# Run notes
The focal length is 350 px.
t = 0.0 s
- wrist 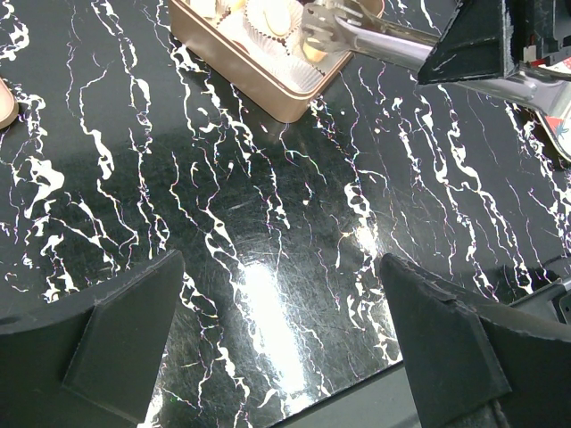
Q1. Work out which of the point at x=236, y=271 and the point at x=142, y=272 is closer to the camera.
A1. point at x=142, y=272

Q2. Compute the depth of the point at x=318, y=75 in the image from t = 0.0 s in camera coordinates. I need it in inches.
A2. 15

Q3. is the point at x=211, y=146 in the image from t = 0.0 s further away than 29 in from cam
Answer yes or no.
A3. no

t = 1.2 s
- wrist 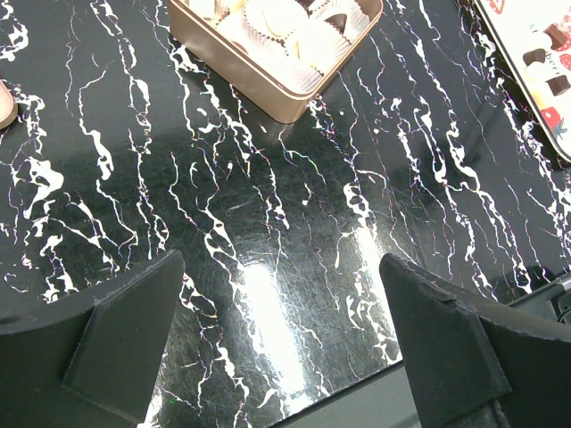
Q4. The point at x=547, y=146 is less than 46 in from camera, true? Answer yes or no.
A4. yes

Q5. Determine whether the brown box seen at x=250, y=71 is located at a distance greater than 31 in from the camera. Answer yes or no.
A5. no

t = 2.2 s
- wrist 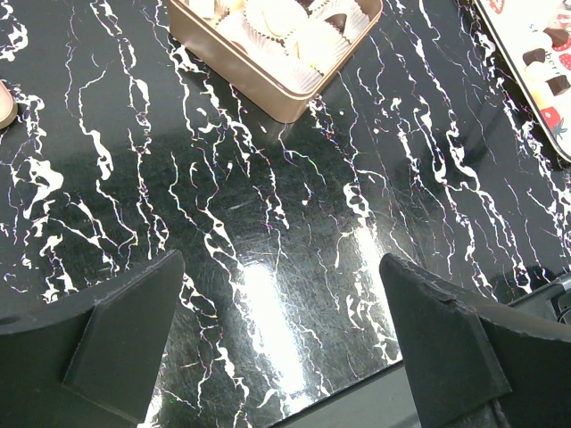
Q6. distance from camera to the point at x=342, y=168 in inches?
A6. 16

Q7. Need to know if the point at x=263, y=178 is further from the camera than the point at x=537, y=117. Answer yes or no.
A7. no

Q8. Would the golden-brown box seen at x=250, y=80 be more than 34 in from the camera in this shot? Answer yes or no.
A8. no

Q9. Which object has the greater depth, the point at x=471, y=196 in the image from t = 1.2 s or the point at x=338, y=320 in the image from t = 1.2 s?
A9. point at x=471, y=196 in the image from t = 1.2 s

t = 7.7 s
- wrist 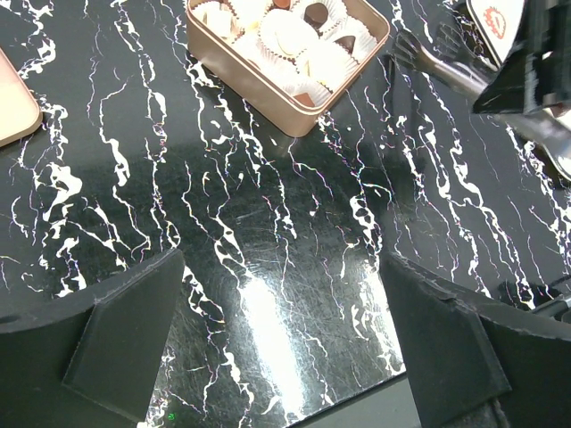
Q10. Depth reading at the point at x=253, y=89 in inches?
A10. 15

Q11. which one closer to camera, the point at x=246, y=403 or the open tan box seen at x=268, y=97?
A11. point at x=246, y=403

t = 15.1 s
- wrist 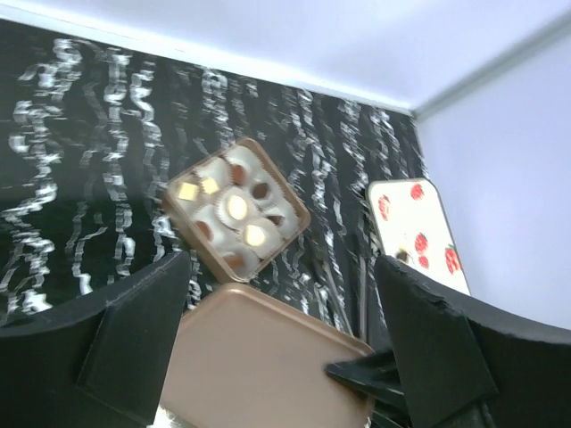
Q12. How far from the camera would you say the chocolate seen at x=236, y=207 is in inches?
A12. 23

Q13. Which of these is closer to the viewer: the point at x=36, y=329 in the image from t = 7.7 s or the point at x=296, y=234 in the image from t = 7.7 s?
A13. point at x=36, y=329 in the image from t = 7.7 s

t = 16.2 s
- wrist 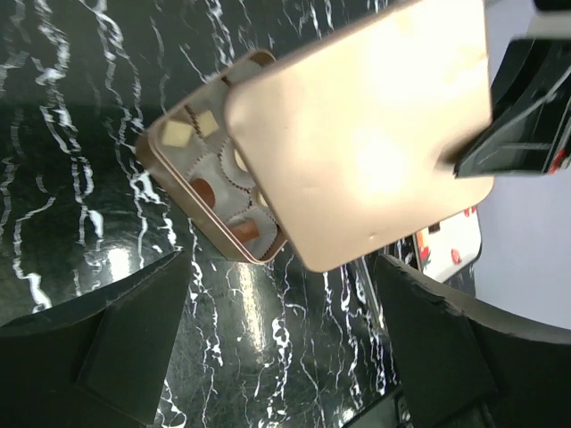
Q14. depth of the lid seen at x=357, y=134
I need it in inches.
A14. 10

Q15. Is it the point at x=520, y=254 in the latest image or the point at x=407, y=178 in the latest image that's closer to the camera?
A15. point at x=407, y=178 in the latest image

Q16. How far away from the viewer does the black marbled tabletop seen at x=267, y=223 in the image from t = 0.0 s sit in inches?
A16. 15

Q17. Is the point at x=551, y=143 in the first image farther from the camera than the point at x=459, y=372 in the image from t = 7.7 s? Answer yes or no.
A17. yes

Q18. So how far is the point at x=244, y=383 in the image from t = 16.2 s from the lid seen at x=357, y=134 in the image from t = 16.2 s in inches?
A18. 13

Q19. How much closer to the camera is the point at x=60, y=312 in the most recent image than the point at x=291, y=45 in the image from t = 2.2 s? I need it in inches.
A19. 12

